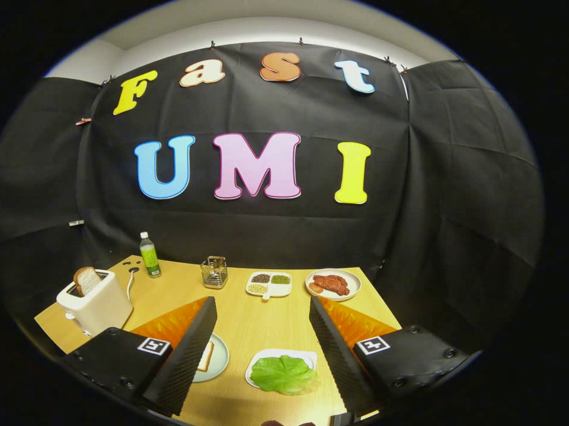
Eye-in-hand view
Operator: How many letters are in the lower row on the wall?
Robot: Three letters
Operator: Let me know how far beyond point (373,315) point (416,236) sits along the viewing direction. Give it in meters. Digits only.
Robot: 0.354
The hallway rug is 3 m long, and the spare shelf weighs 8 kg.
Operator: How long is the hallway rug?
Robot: 3 m
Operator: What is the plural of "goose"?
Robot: Geese
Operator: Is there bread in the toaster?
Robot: Yes, a slice of bread is sticking out of the toaster.
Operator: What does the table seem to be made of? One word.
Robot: Wood
